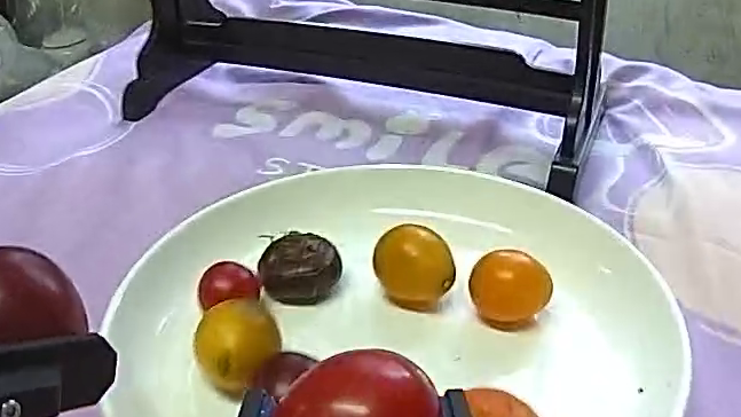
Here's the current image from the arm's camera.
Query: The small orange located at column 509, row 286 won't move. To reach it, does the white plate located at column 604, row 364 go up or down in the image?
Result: up
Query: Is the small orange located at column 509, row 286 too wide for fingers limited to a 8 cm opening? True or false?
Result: false
